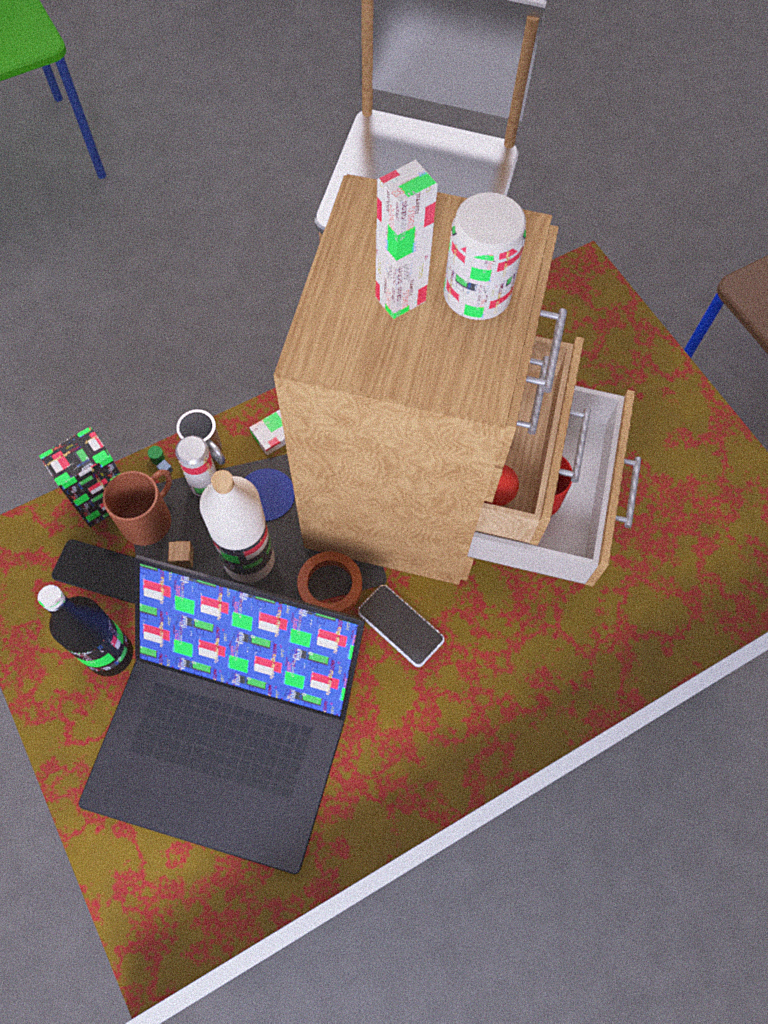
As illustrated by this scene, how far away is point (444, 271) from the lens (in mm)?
1085

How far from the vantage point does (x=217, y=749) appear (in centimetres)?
136.9

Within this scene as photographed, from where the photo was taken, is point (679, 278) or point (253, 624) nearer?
point (253, 624)

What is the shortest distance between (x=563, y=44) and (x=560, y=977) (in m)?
2.902

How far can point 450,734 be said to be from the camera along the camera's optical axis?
1397 mm

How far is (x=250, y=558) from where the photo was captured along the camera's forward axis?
1.394 m

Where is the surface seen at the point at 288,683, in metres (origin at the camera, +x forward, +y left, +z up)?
(1.370, 0.149, -0.268)

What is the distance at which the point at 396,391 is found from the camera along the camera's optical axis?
1014 mm

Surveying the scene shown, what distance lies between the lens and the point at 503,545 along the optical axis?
1.324 m

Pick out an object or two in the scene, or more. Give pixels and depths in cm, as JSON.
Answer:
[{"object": "laptop", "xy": [226, 715], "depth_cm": 139.0}, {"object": "bottle", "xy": [237, 527], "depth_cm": 127.7}]

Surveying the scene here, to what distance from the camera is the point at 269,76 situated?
2982 mm

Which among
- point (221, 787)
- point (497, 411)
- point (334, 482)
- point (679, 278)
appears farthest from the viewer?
point (679, 278)

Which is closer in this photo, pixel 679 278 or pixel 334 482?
pixel 334 482

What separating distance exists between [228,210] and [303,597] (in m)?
1.720

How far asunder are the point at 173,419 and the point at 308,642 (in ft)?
4.291

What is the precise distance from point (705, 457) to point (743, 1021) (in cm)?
123.7

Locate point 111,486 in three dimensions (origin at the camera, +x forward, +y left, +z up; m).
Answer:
(1.447, 0.449, 0.042)

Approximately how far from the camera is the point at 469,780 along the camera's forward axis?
4.492ft
